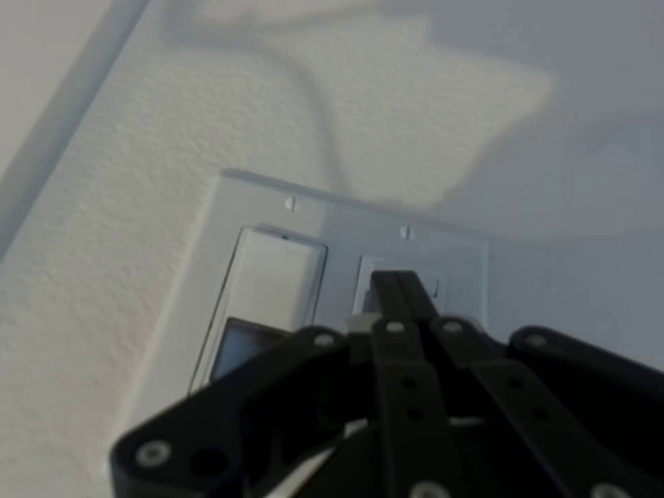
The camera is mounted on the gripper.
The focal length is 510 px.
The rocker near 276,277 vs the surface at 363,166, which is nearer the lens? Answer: the rocker near 276,277
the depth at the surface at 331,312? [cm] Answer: 18.0 cm
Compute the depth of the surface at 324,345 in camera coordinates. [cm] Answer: 11.7 cm
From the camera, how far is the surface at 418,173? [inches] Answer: 9.0 in
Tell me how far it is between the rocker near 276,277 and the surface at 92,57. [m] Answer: 0.133 m
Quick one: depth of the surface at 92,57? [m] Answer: 0.220 m
